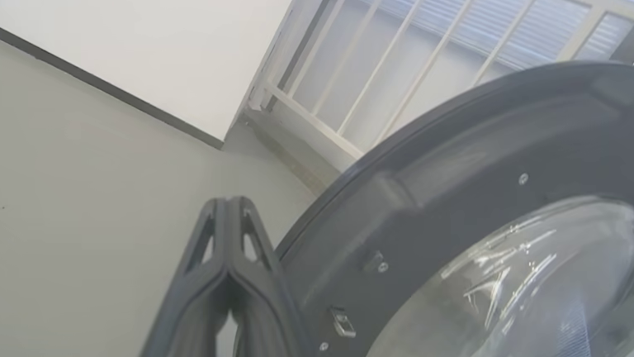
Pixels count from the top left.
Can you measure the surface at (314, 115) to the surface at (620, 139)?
~139.0 centimetres.
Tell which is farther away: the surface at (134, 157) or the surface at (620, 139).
The surface at (134, 157).
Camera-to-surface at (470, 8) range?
~129.9 centimetres.
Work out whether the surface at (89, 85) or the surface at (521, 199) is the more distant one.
The surface at (89, 85).
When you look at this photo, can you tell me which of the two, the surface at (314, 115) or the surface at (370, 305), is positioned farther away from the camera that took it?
The surface at (314, 115).
